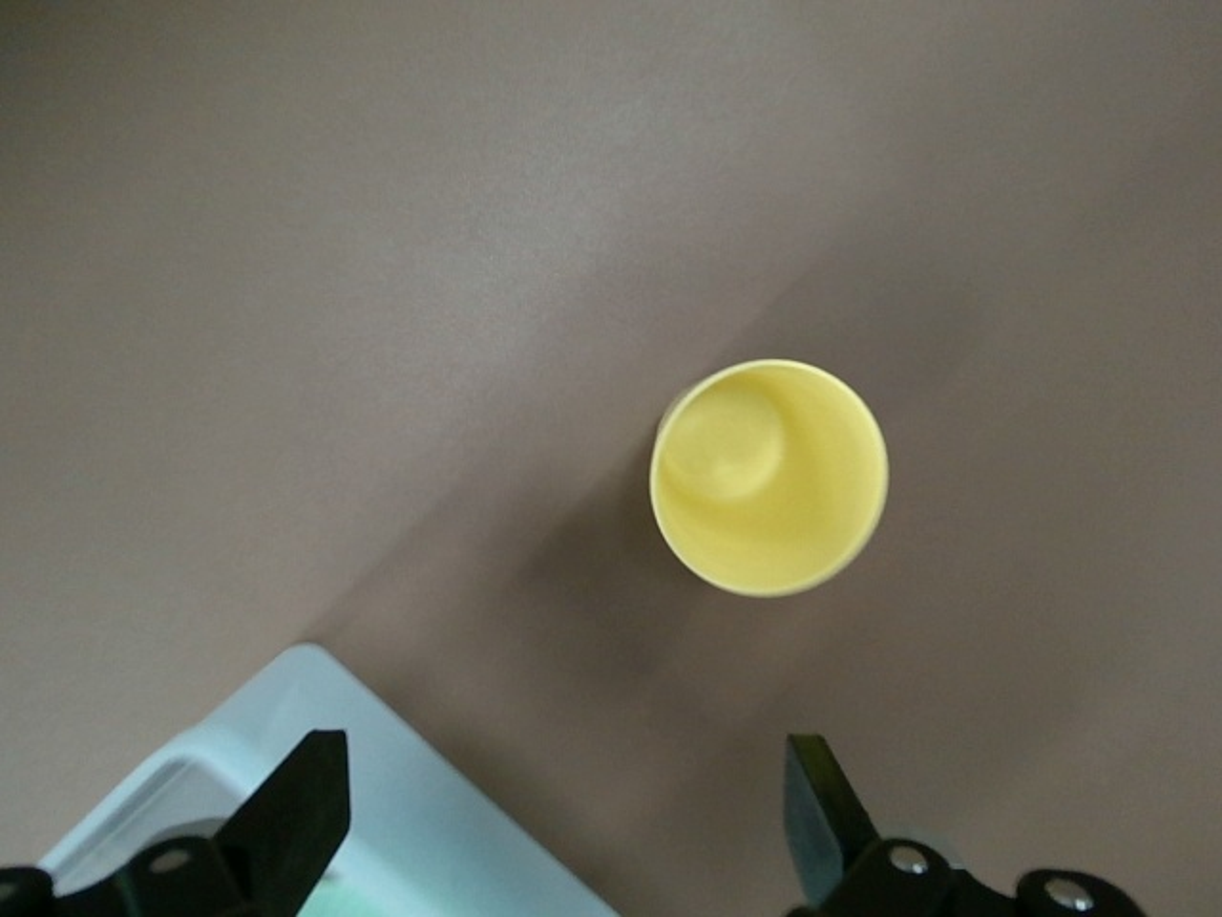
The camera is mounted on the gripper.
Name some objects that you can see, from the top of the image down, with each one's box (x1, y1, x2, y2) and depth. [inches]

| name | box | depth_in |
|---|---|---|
| yellow cup | [649, 359, 888, 596] | 12.7 |
| light blue plastic bin | [40, 646, 615, 917] | 10.7 |

